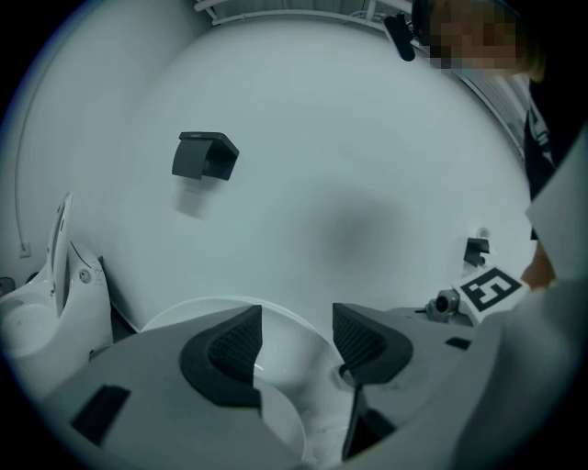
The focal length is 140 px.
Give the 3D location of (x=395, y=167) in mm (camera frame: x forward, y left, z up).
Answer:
(382, -335, 230)

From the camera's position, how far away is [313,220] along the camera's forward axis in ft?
1.31

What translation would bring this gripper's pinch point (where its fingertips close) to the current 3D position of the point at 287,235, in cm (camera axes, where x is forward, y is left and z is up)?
(29.2, 3.4, 5.4)

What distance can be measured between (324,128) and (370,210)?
0.31 m

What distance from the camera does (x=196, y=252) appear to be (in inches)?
16.37

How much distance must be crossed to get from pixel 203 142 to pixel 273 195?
249 mm

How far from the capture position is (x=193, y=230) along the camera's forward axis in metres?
0.41

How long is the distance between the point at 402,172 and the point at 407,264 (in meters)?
0.32

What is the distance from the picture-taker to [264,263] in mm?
408

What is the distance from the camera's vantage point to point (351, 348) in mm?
68

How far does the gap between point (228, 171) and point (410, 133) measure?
27.06 inches

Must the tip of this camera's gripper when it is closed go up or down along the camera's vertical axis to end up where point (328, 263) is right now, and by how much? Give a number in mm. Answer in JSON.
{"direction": "down", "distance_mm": 31}

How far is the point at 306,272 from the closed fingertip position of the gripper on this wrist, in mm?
301

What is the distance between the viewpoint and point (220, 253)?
41.2cm

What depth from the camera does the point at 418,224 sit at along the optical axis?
0.39 metres

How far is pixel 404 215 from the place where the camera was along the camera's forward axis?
0.39m

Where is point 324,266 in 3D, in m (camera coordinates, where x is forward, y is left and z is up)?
(0.402, -0.085, -0.093)

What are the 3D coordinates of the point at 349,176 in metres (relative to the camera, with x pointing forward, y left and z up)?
(0.389, -0.163, 0.180)

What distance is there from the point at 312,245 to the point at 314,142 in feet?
1.06

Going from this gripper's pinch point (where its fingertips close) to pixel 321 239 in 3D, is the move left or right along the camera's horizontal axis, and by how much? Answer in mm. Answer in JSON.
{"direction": "right", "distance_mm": 65}

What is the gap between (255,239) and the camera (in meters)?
0.41

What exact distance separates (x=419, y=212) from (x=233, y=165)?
2.114 feet
